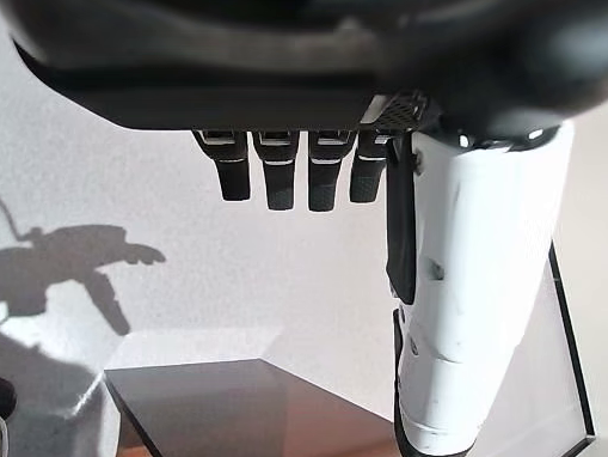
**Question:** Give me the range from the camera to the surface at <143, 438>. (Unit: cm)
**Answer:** 36.5 centimeters.

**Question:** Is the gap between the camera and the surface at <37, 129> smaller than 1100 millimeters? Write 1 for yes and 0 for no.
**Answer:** 1

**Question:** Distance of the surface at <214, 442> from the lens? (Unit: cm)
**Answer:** 35.5 centimeters.

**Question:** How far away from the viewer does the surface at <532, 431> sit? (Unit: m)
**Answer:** 1.218 meters.

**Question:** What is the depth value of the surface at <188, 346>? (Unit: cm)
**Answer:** 65.2 centimeters.

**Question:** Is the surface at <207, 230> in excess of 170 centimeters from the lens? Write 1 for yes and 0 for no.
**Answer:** 0

